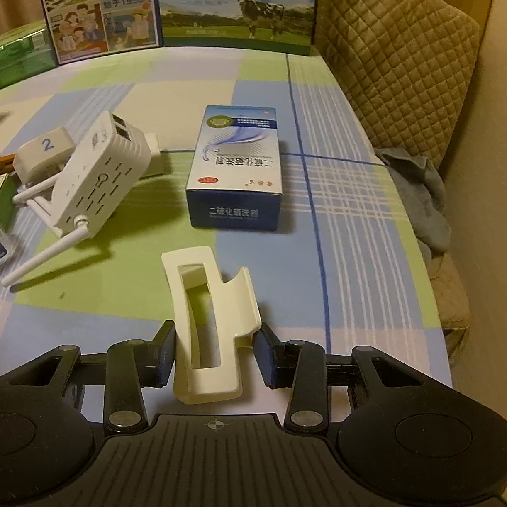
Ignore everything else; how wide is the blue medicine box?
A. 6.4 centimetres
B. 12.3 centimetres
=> A
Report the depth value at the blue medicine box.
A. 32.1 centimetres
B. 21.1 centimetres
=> B
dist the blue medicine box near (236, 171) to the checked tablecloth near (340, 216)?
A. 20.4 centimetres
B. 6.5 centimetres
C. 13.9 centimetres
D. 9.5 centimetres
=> D
